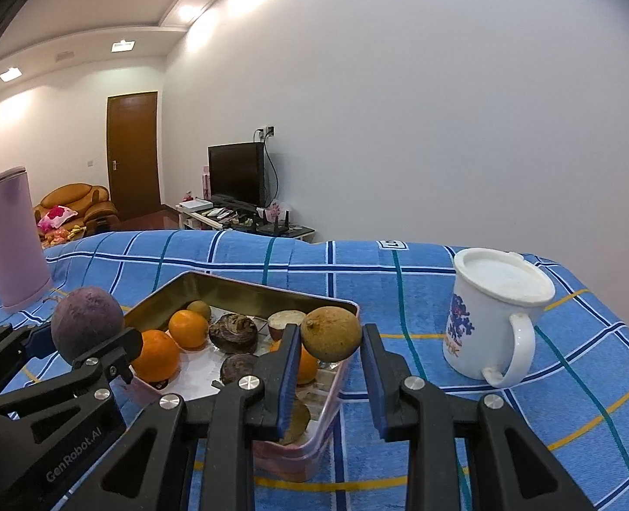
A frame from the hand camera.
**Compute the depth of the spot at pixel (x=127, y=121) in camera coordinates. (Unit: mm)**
The spot at pixel (x=127, y=121) sits about 3096 mm away.

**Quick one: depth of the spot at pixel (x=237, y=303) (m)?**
The depth is 0.283 m.

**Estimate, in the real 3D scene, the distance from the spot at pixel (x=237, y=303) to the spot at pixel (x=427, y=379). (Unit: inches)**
That's roughly 8.2 in.

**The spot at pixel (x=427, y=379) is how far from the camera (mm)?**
The camera is 200 mm from the spot at pixel (x=427, y=379).

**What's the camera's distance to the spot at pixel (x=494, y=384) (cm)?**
The depth is 15.9 cm.

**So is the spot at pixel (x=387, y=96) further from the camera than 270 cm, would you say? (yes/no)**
No

